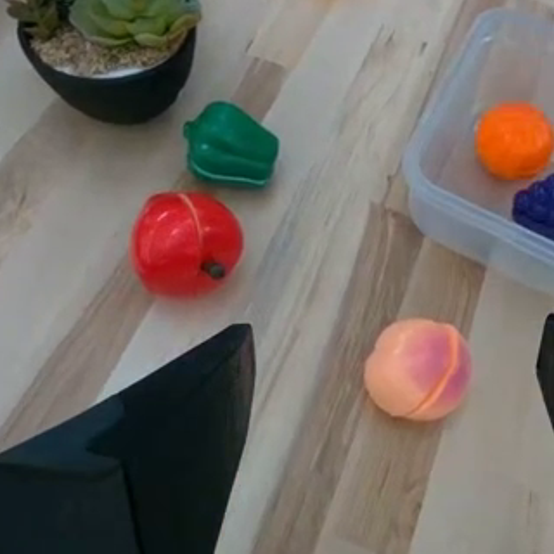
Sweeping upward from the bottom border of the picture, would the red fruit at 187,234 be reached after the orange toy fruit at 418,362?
Yes
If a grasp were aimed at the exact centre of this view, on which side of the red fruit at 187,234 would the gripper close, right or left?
Right
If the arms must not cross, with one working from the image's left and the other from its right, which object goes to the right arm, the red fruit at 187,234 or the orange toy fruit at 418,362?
The orange toy fruit
